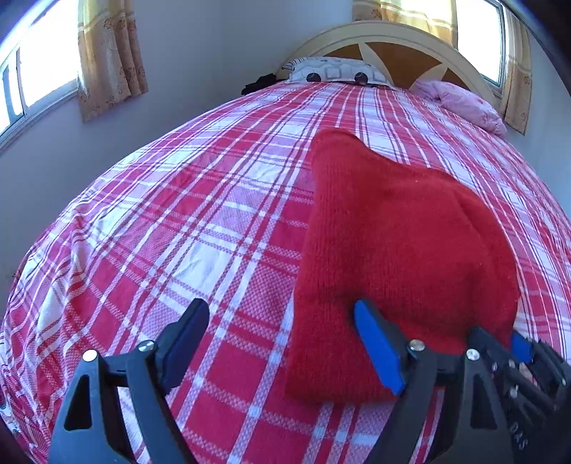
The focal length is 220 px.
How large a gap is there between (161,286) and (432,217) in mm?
231

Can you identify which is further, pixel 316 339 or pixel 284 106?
pixel 284 106

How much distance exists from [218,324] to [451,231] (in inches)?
7.41

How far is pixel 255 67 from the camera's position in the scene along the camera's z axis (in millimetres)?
1347

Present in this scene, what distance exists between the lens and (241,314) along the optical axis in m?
0.151

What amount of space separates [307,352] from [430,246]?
0.108 meters

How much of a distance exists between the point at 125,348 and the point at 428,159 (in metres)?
0.494

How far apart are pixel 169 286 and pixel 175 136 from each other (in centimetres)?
41.3

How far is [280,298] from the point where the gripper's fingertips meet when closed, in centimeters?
2.9

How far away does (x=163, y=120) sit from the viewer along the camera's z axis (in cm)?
107.8

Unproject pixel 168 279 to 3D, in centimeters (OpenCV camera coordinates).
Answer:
(-9.7, 3.1, 17.2)

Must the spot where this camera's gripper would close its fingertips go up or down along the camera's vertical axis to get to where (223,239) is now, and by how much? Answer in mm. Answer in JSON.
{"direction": "up", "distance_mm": 39}

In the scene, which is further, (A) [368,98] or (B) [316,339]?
(A) [368,98]

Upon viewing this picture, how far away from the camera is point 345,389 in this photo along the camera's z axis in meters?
0.096

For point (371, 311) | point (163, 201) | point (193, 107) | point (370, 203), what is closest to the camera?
point (371, 311)

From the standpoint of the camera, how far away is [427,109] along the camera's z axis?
0.658 m

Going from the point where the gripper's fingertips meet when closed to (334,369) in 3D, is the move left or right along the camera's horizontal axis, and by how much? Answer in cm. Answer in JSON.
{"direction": "right", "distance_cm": 2.9}

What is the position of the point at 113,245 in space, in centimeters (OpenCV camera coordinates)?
(-19.2, 0.2, 20.0)

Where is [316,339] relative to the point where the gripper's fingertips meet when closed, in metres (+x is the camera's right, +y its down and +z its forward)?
(0.020, 0.017, -0.022)

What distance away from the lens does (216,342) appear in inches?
5.37

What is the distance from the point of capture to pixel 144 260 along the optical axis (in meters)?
0.185

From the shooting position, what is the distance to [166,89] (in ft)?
3.227

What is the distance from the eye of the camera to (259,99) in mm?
611

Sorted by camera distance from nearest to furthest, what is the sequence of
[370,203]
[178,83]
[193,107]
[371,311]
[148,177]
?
[371,311] → [370,203] → [148,177] → [178,83] → [193,107]

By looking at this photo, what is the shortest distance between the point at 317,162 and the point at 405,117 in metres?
0.554

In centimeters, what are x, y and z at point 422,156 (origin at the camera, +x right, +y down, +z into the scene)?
(25.9, -15.9, 31.3)

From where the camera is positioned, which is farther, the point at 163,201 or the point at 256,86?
the point at 256,86
